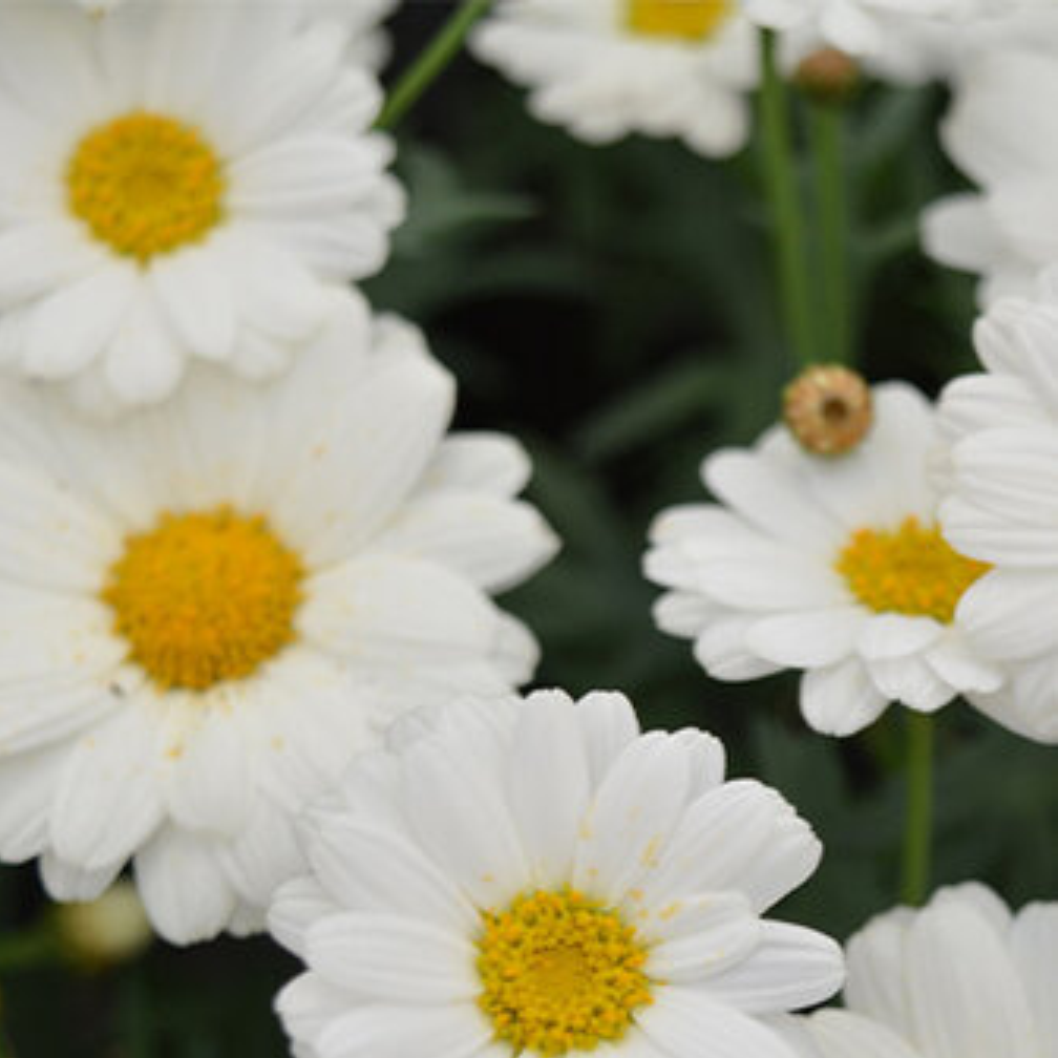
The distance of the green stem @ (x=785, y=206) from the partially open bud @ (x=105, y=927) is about 8 cm.
